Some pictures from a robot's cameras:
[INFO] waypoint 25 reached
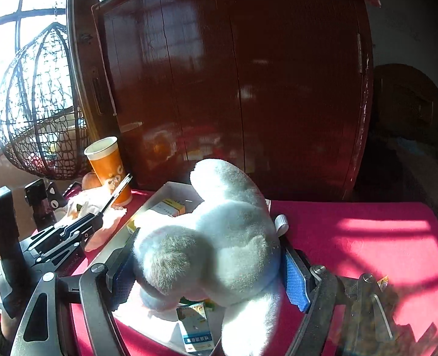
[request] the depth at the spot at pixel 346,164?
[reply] Approx. 32.5 centimetres.
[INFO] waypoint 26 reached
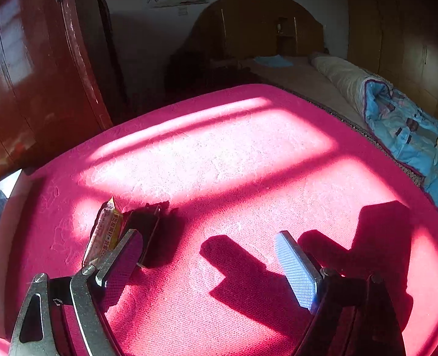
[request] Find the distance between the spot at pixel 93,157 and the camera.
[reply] Approx. 24.7 centimetres.
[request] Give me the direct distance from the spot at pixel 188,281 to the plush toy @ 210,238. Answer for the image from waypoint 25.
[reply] Approx. 2.5 centimetres.
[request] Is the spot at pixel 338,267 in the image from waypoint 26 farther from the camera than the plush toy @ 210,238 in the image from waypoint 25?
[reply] Yes.
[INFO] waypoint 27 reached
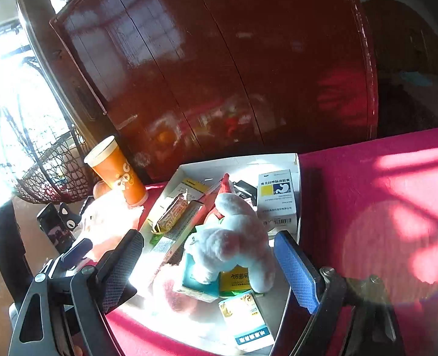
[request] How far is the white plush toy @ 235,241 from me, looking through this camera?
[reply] Approx. 17.4 centimetres.
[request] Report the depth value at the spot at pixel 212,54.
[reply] Approx. 25.2 centimetres.
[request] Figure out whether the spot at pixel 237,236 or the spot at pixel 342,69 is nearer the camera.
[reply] The spot at pixel 237,236.
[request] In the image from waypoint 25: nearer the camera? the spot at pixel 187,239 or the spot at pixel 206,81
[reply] The spot at pixel 187,239.
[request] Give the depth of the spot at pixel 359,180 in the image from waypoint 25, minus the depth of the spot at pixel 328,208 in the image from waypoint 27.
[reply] 12.1 centimetres.
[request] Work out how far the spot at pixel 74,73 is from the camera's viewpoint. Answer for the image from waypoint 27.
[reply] Approx. 32.0 centimetres.
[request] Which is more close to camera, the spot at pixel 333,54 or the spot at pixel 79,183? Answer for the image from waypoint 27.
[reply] The spot at pixel 333,54.
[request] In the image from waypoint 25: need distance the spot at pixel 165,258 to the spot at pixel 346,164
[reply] Approx. 38.7 centimetres.
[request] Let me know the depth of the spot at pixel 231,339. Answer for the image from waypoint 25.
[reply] Approx. 7.2 centimetres.
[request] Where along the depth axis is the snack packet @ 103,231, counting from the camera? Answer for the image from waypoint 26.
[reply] Approx. 12.6 centimetres.
